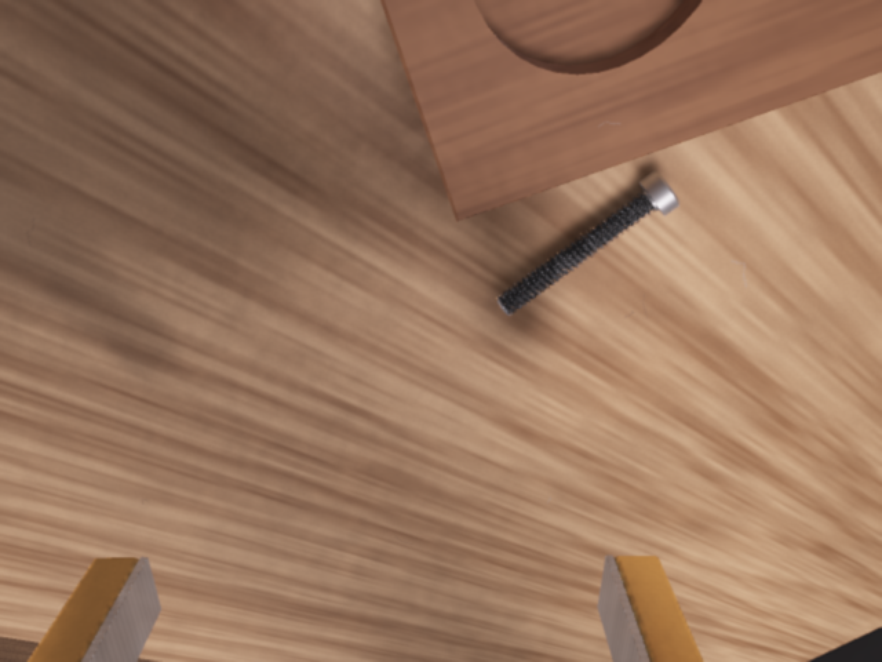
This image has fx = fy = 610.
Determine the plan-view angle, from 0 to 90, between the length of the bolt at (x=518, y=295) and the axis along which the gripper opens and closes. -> 40°
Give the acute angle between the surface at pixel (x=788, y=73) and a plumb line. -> 90°
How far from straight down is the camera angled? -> 41°
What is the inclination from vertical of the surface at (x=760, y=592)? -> 90°
